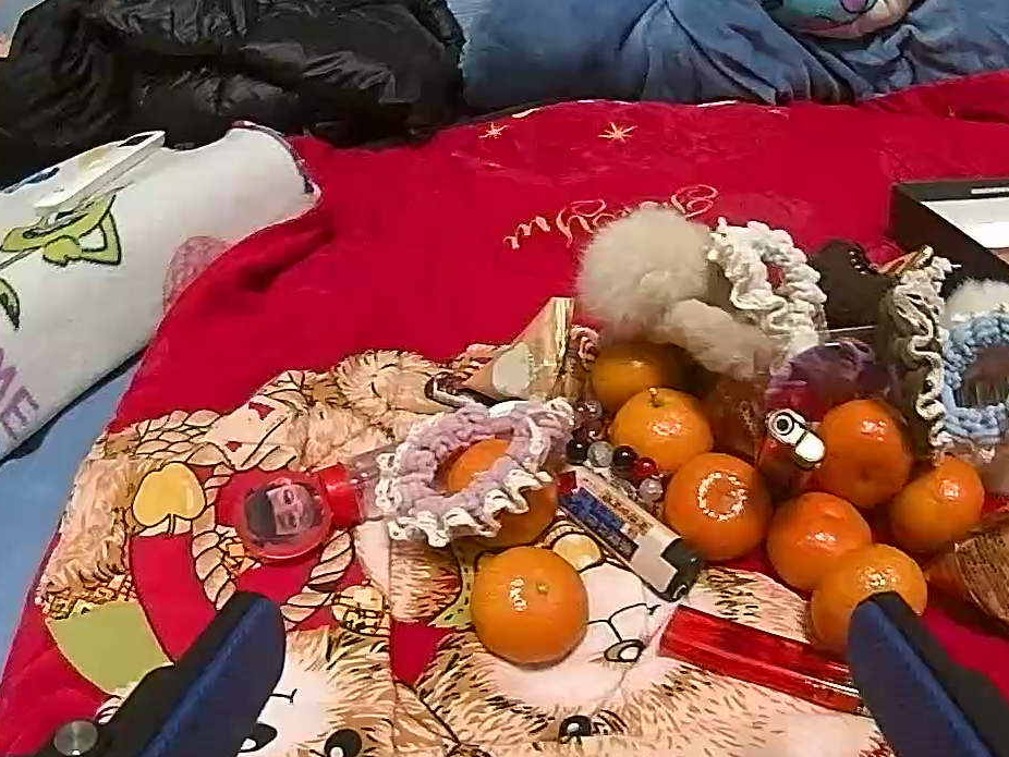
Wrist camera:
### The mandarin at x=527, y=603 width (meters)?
0.038

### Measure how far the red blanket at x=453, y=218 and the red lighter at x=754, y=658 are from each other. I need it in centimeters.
40.3

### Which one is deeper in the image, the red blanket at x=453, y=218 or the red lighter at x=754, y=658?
red blanket

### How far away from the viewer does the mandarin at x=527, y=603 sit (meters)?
0.194

